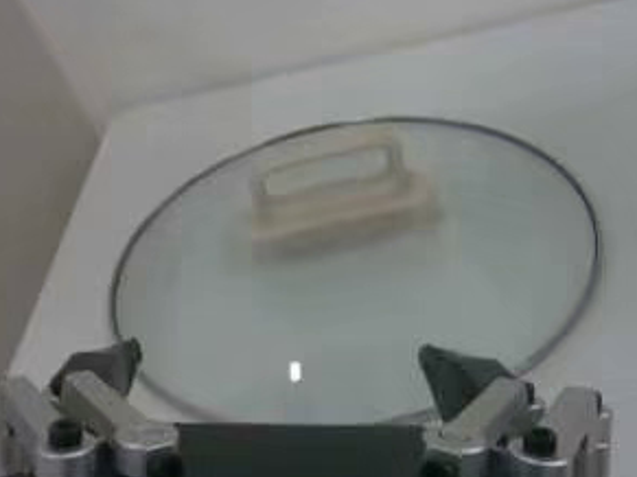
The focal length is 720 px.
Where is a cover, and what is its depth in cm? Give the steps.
Location: (353, 261)
Edges: (117, 270), (598, 270)
Size in pixels = 598 − 117 = 481 px
Real size ≈ 28.2 cm
Depth = focal length × real size ÷ size in pixels = 720 × 28.2 ÷ 481 = 42.2 cm
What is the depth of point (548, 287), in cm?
36.3
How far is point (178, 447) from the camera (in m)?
0.15
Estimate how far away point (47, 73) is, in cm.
66.6
